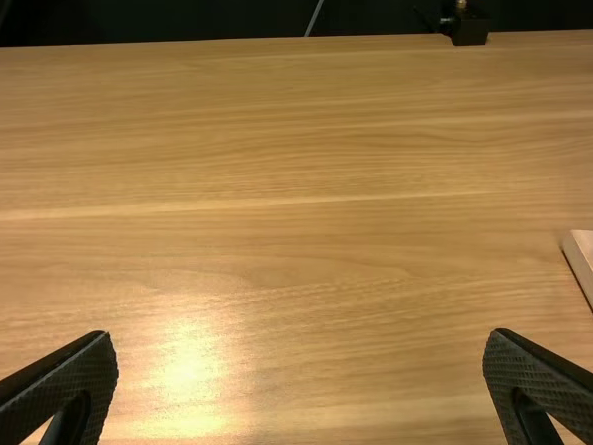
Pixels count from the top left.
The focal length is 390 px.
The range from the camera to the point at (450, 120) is 39.4 cm.
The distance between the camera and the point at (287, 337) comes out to 22.6 cm.
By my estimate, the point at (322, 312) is 23.8 cm from the camera.
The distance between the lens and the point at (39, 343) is 22.4 cm.
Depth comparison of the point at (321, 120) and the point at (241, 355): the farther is the point at (321, 120).
